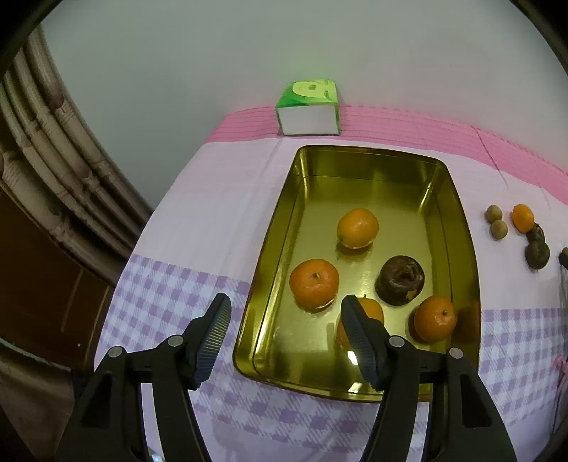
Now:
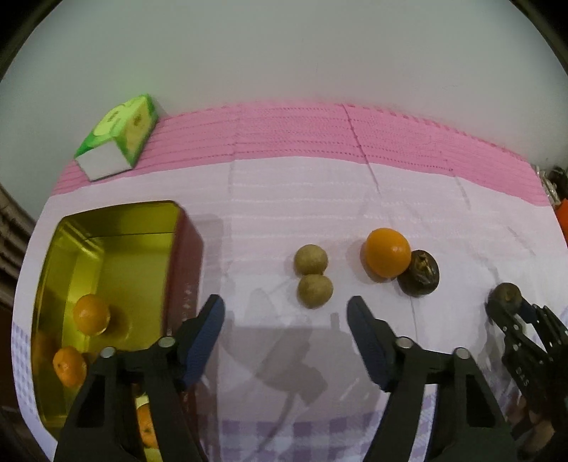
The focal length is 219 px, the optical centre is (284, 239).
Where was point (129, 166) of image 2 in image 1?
[335, 131]
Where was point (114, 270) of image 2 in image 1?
[361, 202]
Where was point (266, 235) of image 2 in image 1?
[467, 198]
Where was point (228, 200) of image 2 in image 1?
hidden
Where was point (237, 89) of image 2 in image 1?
[407, 98]
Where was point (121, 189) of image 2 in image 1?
hidden
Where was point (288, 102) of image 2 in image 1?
[440, 117]
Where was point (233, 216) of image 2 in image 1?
hidden
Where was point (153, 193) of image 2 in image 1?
hidden
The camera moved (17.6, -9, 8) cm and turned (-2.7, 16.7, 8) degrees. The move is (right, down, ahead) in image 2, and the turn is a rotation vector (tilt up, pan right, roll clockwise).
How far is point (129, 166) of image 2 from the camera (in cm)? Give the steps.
In image 1: (335, 131)
Lens distortion: too large to triangulate
Depth by eye ≈ 23.0 cm
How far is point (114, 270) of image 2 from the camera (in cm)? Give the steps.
In image 1: (361, 202)
Lens distortion: too large to triangulate
Depth by eye ≈ 16.4 cm
